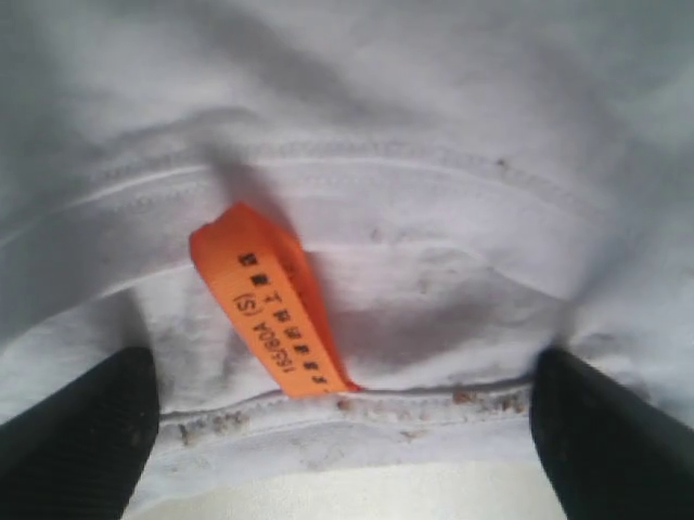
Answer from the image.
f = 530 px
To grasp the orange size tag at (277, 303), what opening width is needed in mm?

18 millimeters.

